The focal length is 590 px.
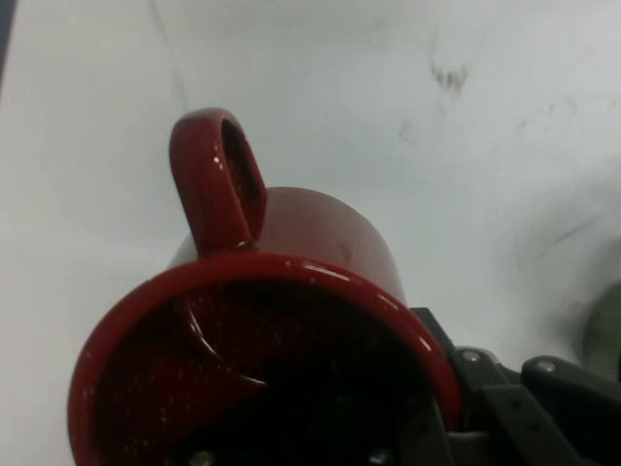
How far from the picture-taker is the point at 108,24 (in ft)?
1.184

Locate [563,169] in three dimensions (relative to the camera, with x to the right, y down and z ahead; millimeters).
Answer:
(134, -34, 315)

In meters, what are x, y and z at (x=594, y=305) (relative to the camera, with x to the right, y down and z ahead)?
(0.148, 0.038, 0.311)

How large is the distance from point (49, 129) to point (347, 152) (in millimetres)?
186

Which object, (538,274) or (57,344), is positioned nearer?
(538,274)

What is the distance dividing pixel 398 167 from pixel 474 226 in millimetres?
53

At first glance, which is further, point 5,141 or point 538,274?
point 5,141

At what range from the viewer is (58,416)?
0.361m

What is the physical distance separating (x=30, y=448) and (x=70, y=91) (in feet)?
0.721

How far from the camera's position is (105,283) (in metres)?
0.357

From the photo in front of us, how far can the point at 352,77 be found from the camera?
336mm

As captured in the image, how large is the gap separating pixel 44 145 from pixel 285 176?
0.504 ft

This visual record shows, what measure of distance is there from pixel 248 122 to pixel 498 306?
0.175 meters

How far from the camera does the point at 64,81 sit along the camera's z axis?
0.365m

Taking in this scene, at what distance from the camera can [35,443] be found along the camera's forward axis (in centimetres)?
36.1

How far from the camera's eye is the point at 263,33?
346 mm

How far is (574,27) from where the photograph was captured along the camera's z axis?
316 millimetres

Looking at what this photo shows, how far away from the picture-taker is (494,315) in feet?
1.046

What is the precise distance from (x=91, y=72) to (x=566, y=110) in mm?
276

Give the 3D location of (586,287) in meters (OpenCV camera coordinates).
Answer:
(0.145, 0.029, 0.312)
